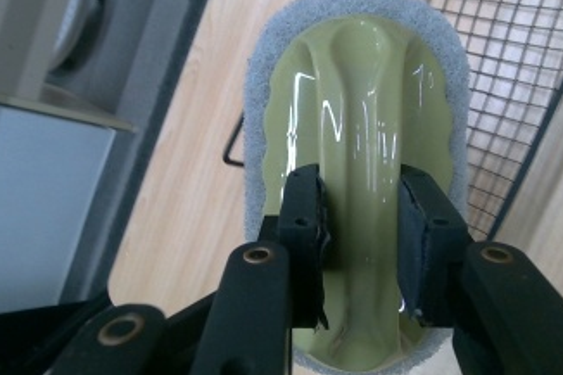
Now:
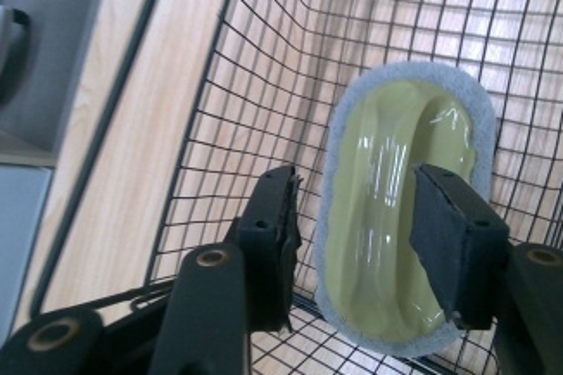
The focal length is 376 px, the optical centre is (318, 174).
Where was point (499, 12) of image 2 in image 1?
[522, 6]
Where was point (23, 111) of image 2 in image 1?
[92, 77]
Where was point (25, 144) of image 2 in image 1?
[92, 106]
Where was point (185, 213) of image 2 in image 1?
hidden
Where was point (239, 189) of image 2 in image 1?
hidden
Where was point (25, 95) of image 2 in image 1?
[95, 63]
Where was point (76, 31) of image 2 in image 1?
[146, 8]
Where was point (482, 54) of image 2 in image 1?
[506, 35]
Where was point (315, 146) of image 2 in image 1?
hidden
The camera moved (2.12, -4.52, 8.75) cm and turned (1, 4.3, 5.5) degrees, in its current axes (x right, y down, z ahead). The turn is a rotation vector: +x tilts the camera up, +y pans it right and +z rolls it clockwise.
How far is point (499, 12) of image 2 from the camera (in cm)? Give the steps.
In image 1: (522, 6)
Lens distortion: small
With the camera's turn undone = (522, 6) rotated by (-1, -4.3, -5.5) degrees = (470, 3)
Disparity in x = 470 - 499 = -29 px
Pixels from centre = 470 - 318 = 152 px
Depth = (focal length × move right - pixels from centre × move ahead) / disparity = (376 × 2.12 - 152 × 8.75) / (-29) = (797.12 - 1330) / (-29) = -532.88 / (-29) = 18.4 cm
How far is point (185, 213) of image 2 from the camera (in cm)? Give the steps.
In image 1: hidden, so can't triangulate
Estimated depth ≈ 25.8 cm
